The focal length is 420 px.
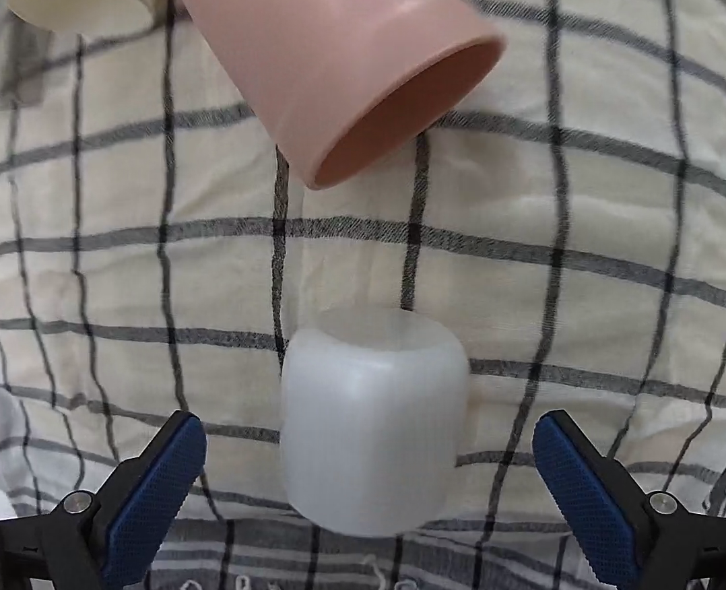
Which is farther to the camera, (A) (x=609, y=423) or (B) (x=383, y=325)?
(A) (x=609, y=423)

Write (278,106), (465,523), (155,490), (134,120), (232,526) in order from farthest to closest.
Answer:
(232,526) → (465,523) → (134,120) → (278,106) → (155,490)

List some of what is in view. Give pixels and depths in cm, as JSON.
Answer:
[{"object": "checked cloth", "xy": [598, 186], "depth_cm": 14.2}, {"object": "pink cup", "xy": [321, 31], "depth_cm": 8.1}, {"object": "white cup", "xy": [372, 428], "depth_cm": 11.6}]

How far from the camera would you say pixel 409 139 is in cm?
14.5

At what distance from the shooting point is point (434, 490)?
129mm

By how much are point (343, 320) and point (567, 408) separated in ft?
0.377

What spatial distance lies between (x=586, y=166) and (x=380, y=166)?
82 millimetres

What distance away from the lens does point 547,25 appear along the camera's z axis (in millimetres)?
126

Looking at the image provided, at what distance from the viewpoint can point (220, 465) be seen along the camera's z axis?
0.207m

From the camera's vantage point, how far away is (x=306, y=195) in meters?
0.159

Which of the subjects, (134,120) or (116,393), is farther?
(116,393)

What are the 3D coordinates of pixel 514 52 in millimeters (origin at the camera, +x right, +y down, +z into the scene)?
(58, -93, 132)

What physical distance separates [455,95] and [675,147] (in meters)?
0.100

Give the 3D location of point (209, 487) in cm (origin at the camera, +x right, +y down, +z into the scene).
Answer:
(-9.1, 11.3, 21.4)

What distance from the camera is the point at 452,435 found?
0.129 m

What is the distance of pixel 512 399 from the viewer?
173mm

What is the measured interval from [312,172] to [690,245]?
163 millimetres

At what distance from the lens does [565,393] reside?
0.169 m
